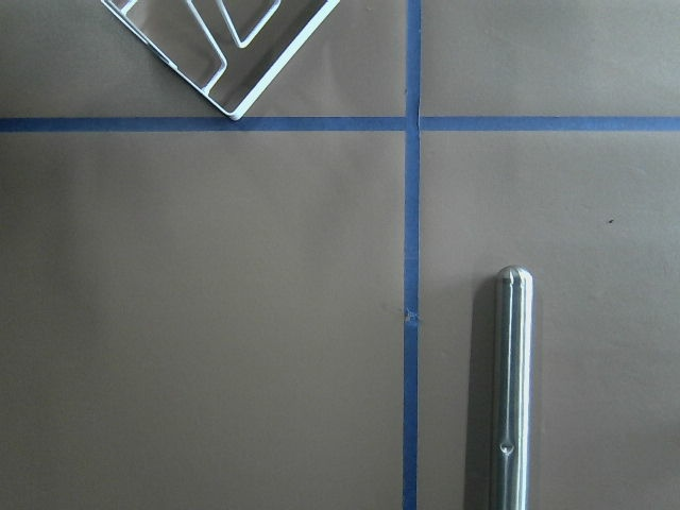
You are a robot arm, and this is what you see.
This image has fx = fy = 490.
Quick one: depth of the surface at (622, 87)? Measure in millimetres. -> It's roughly 337 millimetres from the lens.
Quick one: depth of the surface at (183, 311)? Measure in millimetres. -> It's roughly 345 millimetres from the lens.
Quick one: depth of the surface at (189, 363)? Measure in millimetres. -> It's roughly 345 millimetres from the lens.
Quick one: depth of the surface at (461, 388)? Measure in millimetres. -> It's roughly 343 millimetres from the lens.
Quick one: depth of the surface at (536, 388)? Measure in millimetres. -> It's roughly 342 millimetres from the lens.
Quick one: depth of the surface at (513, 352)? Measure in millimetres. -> It's roughly 328 millimetres from the lens.
